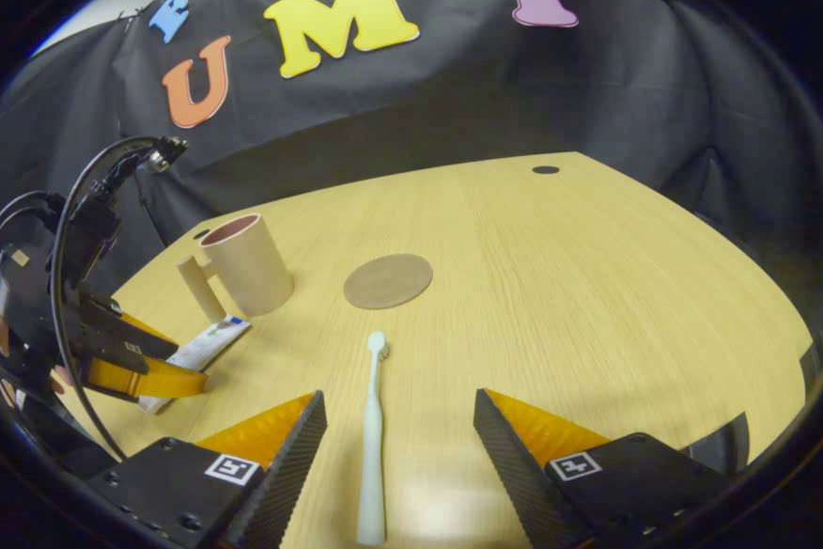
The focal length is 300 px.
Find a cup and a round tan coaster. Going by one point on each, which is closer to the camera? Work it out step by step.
Cup: pixel (237, 246), depth ≈ 24.9 cm
Round tan coaster: pixel (387, 279), depth ≈ 29.7 cm
Compare the depths: 24.9 < 29.7
Answer: cup
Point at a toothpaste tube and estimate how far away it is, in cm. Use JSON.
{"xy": [195, 354], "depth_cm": 23.6}
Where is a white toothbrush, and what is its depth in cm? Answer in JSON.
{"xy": [371, 464], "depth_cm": 12.9}
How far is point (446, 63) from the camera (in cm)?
49.0
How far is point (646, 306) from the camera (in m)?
0.180
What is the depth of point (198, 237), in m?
0.669
